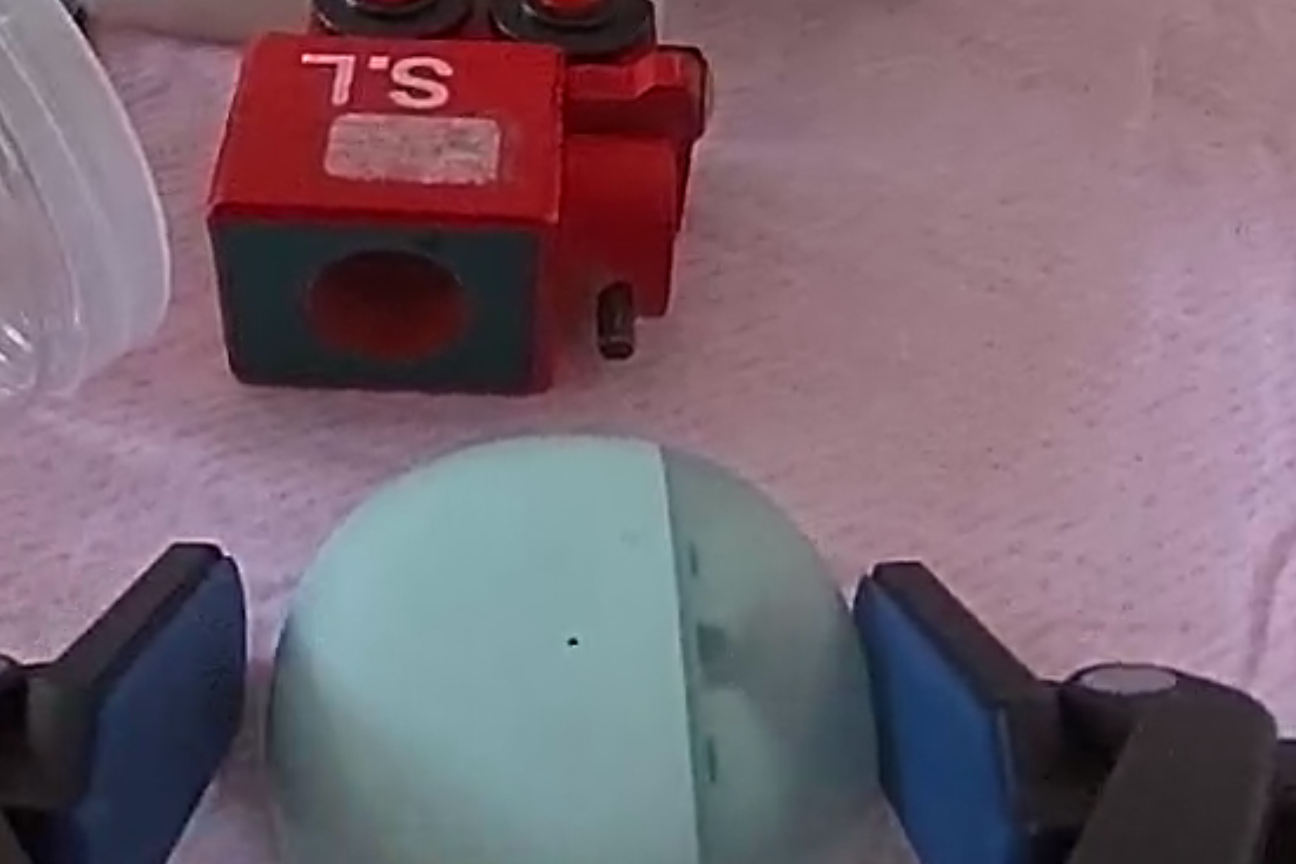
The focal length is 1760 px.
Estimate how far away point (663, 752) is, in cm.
11.2
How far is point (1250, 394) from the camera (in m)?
0.194
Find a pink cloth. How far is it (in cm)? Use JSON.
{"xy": [1259, 260], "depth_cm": 21.2}
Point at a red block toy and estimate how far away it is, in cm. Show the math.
Position in the image: (446, 184)
Edges: (220, 157), (683, 190)
Span in the image = √((683 - 220)² + (190 - 157)²) = 464 px
Physical span ≈ 4.9 cm
Distance from the camera = focal length × physical span / span in the image = 1760 × 4.9 / 464 = 18.6 cm
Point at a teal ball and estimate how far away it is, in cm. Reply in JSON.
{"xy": [578, 801], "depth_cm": 11.1}
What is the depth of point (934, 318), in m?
0.204
